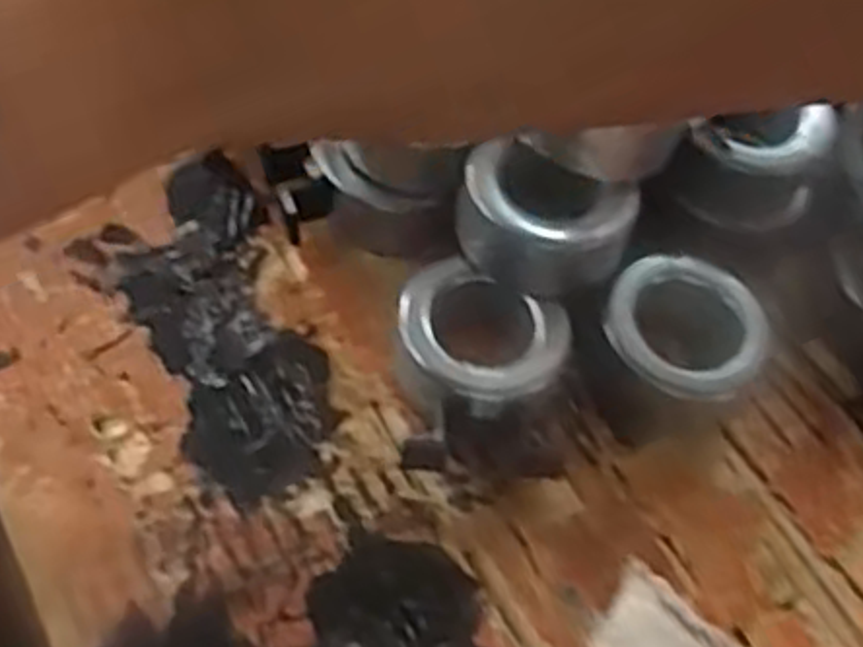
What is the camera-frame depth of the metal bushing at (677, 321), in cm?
46.5
